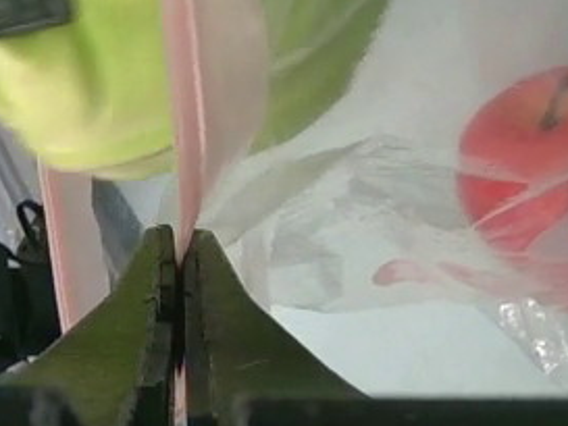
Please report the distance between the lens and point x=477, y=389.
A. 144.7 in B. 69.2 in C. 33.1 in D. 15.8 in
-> D.
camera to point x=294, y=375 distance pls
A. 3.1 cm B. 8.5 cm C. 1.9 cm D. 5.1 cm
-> B.
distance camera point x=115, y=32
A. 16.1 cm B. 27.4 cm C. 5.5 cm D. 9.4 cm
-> A.
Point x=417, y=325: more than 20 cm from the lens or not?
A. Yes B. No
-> A.
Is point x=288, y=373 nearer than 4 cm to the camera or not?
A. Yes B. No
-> B.
